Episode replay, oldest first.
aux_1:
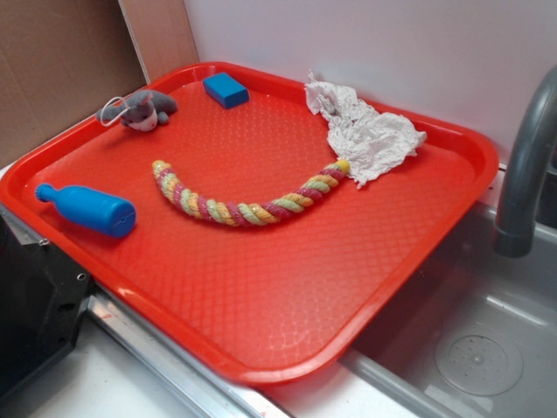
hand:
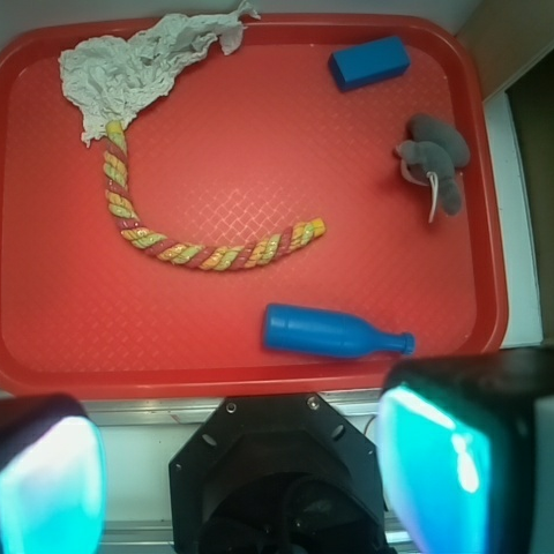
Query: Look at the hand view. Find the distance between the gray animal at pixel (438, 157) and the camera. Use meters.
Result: I'd say 0.290 m.
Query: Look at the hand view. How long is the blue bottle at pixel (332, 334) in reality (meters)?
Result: I'd say 0.113 m.
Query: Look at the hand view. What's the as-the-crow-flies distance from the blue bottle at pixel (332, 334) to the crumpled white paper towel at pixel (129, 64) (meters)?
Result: Close to 0.268 m.
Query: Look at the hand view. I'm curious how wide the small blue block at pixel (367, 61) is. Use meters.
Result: Something like 0.034 m.
